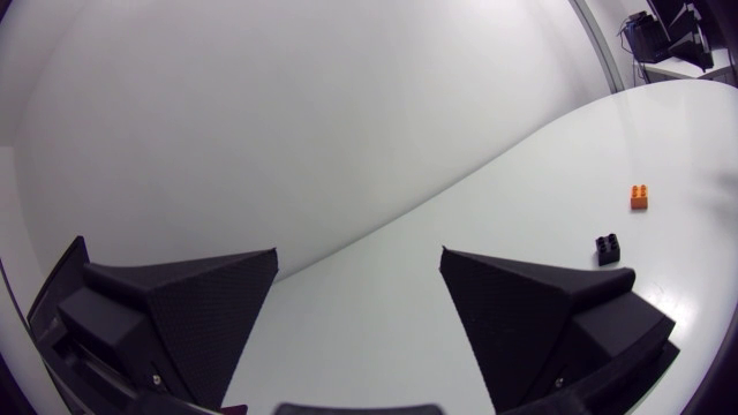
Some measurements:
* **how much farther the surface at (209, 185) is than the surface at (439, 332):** 460 mm
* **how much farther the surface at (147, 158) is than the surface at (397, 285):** 255 mm
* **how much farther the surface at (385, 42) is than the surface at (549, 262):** 455 mm
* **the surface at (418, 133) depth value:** 778 mm
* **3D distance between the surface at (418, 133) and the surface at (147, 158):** 942 mm
